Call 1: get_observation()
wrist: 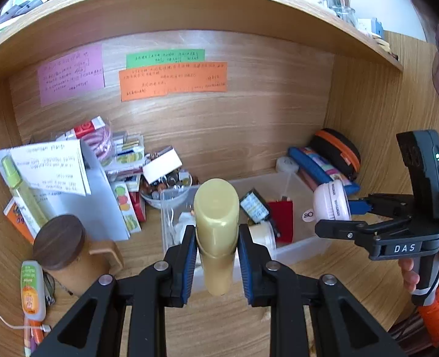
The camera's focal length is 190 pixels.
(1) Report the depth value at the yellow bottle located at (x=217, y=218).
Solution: 9.8 cm
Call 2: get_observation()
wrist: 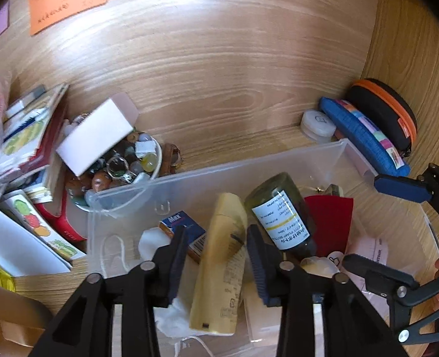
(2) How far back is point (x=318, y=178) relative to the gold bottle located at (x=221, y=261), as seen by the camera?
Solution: 10.9 cm
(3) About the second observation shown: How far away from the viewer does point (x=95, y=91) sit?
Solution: 15.4 cm
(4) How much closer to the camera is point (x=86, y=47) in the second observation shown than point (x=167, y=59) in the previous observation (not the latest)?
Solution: 16.6 cm
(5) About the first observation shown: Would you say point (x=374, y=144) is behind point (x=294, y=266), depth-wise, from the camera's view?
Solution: yes
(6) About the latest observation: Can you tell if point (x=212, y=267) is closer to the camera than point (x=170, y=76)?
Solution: yes
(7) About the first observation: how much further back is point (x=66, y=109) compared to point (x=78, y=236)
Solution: 8.3 cm
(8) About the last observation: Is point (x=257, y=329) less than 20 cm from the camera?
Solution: yes
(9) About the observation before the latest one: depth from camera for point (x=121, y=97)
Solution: 29.0 cm
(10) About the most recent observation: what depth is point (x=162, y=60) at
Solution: 16.4 cm
